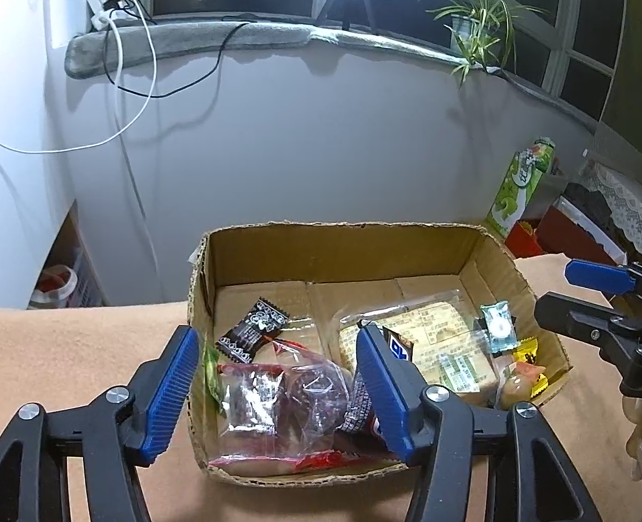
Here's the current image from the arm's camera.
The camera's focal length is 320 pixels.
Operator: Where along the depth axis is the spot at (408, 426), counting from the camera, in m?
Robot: About 0.072 m.
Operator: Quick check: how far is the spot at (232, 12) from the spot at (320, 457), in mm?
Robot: About 1360 mm.
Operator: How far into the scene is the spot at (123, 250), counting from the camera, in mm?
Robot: About 635 mm.
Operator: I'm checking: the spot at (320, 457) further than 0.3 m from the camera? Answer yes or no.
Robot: No.
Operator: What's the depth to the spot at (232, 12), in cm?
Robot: About 93.2 cm.
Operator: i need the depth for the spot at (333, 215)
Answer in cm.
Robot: About 73.6 cm.
